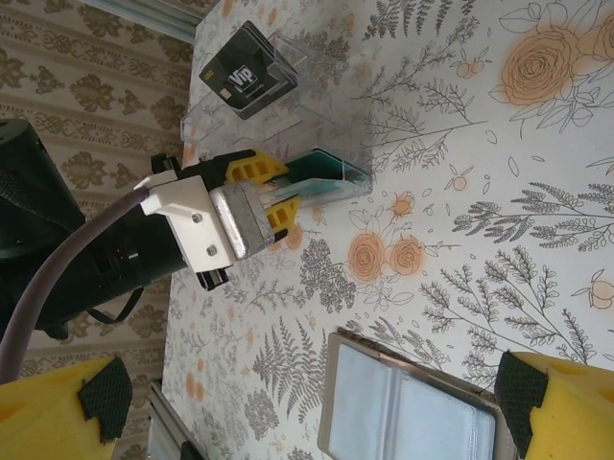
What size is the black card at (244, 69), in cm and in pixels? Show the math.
Physical size: about 5.6 cm
Edge pixels: (222, 47), (275, 100)
Apparent size = sqrt((275 - 222)^2 + (100 - 47)^2) = 75 px
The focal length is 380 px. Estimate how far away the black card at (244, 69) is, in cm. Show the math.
Distance from the camera = focal length * physical size / apparent size = 380 * 5.6 / 75 = 28.4 cm
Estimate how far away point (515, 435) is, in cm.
8.7
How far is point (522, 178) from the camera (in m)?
0.214
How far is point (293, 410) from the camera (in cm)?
37.2
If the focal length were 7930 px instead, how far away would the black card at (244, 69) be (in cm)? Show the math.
Distance from the camera = focal length * physical size / apparent size = 7930 * 5.6 / 75 = 592.1 cm
